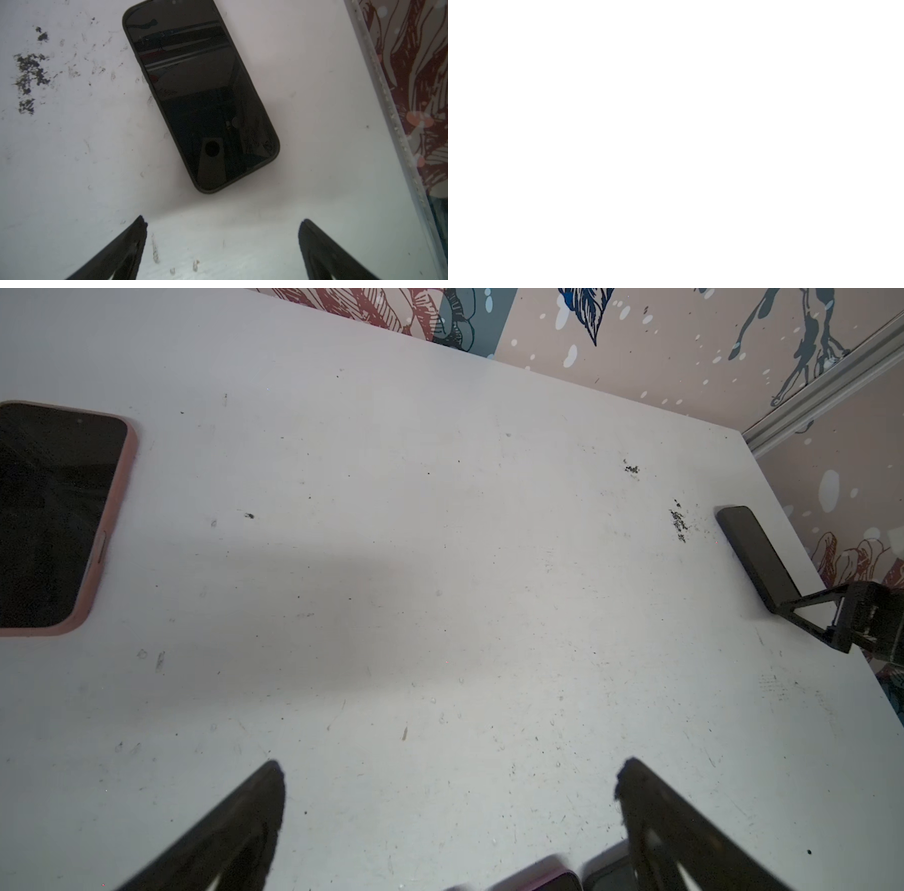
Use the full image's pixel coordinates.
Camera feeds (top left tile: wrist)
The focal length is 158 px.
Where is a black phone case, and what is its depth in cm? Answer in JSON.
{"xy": [201, 97], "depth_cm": 12.5}
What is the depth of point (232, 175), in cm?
12.2
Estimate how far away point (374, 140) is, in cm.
14.0
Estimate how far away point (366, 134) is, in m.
0.140
